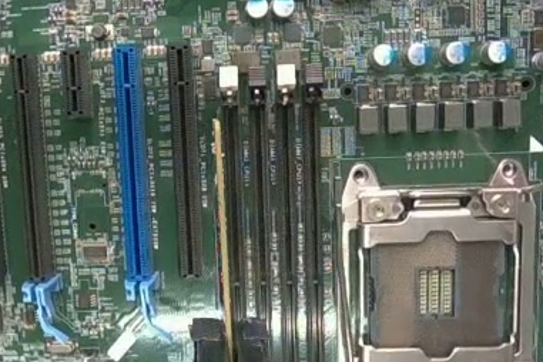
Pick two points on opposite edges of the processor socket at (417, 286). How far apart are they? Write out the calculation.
True size: about 7.2 cm
Endpoints: (348, 287), (534, 285)
Size in pixels = sqrt((534 - 348)^2 + (287 - 285)^2) = 186 px
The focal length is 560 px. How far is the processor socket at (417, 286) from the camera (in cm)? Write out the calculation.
Distance from the camera = focal length * true size / size in pixels = 560 * 7.2 / 186 = 21.7 cm
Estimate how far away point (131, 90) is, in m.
0.21
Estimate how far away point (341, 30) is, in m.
0.21
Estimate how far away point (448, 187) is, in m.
0.22
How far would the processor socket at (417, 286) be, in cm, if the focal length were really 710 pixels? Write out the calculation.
Distance from the camera = focal length * true size / size in pixels = 710 * 7.2 / 186 = 27.5 cm
